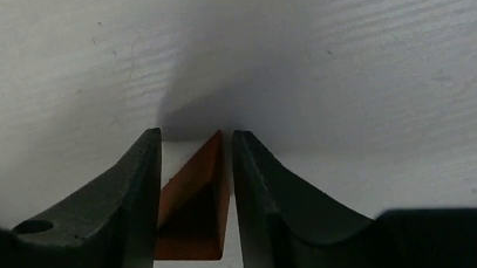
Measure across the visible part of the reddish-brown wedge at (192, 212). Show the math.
Actual size: about 3.3 cm
Endpoints: (187, 260), (201, 147)
Size in the image = sqrt((201 - 187)^2 + (260 - 147)^2) = 114 px
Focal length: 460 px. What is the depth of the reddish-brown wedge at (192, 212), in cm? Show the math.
Distance from the camera = focal length * actual size / size in the image = 460 * 3.3 / 114 = 13.3 cm
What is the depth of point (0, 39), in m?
0.14
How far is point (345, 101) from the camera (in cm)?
13.5
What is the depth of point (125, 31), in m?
0.14
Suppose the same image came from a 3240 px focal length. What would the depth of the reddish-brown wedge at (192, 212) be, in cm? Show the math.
Distance from the camera = focal length * actual size / size in the image = 3240 * 3.3 / 114 = 93.8 cm
